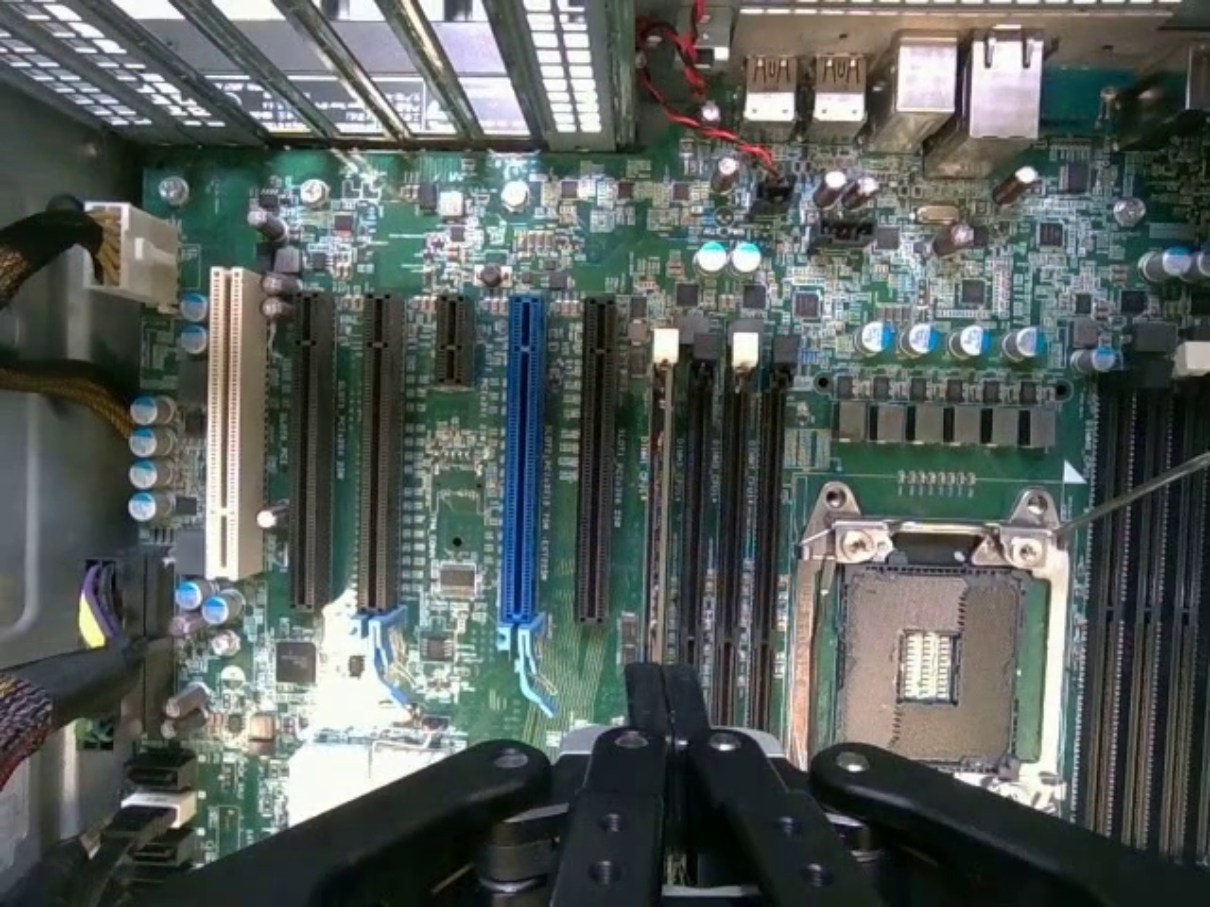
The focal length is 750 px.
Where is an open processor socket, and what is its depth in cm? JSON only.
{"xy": [936, 652], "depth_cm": 20.8}
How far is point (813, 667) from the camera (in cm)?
21.0
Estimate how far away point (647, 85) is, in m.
0.195
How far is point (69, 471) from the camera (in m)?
0.200
